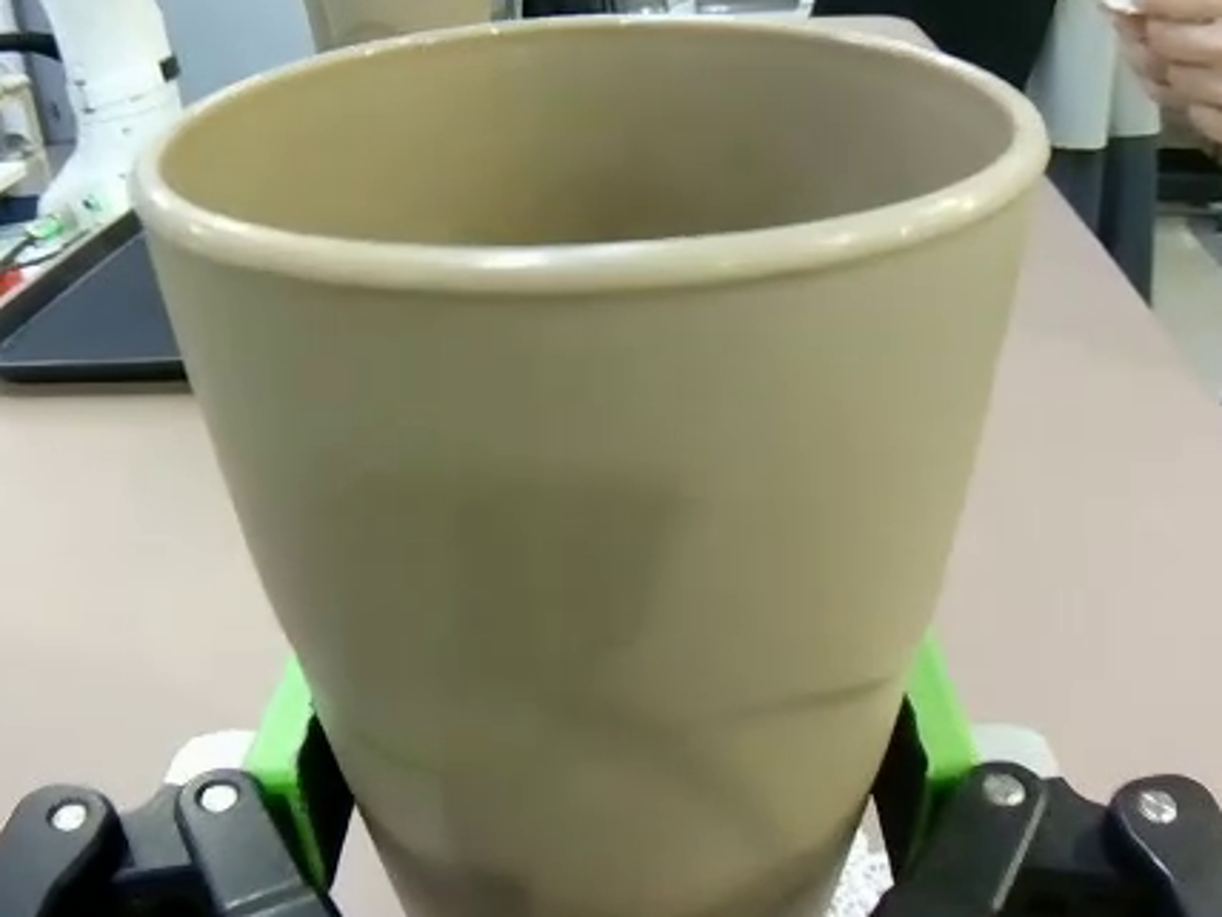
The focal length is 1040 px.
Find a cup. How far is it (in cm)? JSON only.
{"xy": [592, 329], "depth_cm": 6.2}
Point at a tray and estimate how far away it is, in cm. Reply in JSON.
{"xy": [89, 327], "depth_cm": 50.0}
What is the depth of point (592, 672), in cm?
7.8
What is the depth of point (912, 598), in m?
0.087
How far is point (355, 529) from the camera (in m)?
0.075
